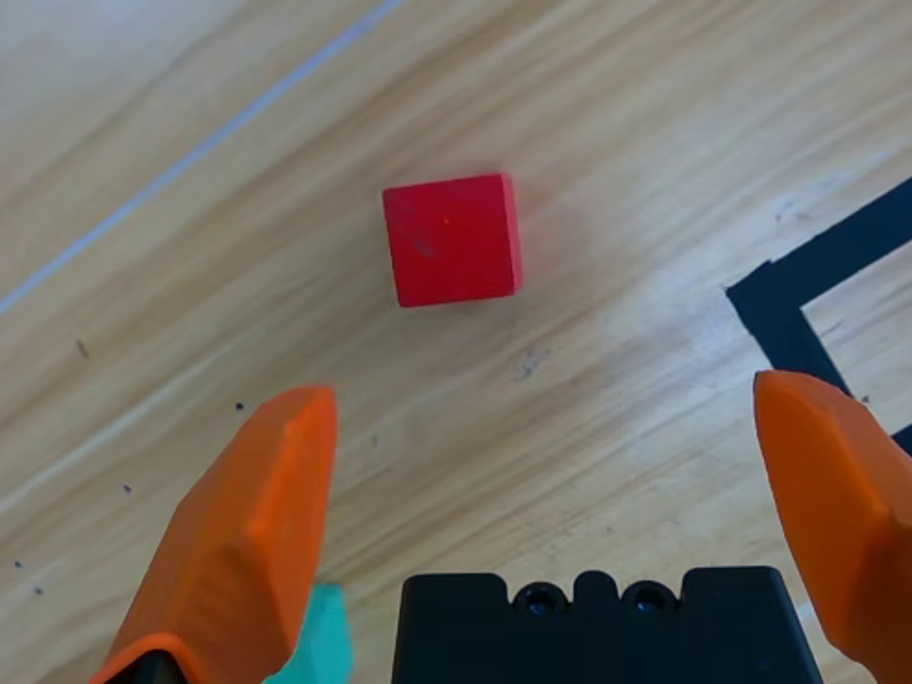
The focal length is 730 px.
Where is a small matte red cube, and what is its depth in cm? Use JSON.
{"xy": [452, 228], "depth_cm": 23.6}
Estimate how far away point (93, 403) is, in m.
0.307
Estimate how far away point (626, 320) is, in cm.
27.9
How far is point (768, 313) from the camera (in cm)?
27.3
